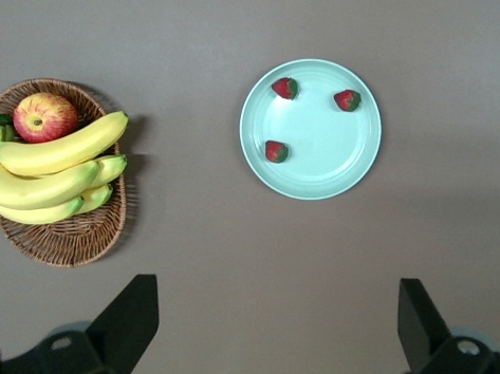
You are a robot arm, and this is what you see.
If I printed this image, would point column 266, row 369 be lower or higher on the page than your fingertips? lower
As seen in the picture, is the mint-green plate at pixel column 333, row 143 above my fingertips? yes
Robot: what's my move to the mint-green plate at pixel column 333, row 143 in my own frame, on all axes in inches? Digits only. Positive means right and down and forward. (+2.0, -1.2, +17.3)
